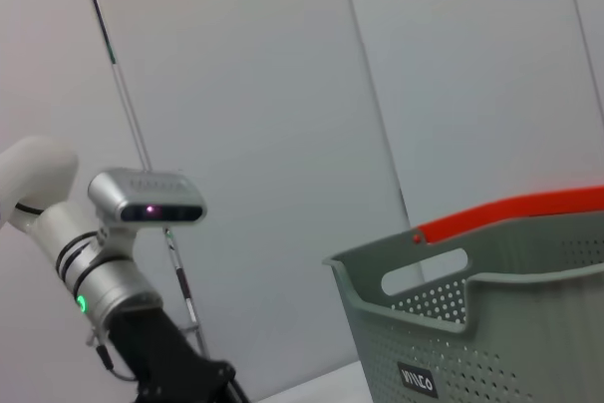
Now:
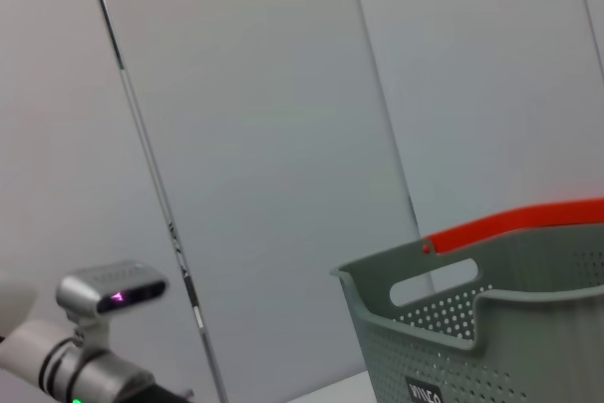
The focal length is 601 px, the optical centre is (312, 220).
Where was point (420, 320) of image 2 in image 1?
[411, 309]
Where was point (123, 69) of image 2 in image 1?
[114, 63]
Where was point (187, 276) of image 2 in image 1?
[180, 269]
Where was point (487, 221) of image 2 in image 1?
[477, 211]
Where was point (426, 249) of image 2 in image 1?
[416, 239]
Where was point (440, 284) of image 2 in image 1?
[430, 274]
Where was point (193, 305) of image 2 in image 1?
[186, 297]
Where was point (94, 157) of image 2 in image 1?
[85, 149]
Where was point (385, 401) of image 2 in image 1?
[377, 388]
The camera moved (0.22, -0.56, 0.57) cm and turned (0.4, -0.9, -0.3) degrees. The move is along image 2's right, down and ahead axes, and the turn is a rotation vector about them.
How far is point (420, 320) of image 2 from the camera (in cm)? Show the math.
Match in image 1: (411, 309)
Lens distortion: small
With the camera's turn undone = (411, 309) rotated by (-0.4, 0.9, 0.3) degrees = (420, 314)
Disparity in y = 314 − 320 = -6 px, too small to triangulate
Depth by eye ≈ 66.1 cm
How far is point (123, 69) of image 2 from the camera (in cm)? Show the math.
Match in image 1: (114, 63)
Lens distortion: small
With the camera's turn undone = (114, 63) rotated by (-0.4, 0.9, 0.3) degrees = (126, 67)
Disparity in x = 126 − 123 = 3 px, too small to triangulate
Depth by eye ≈ 85.0 cm
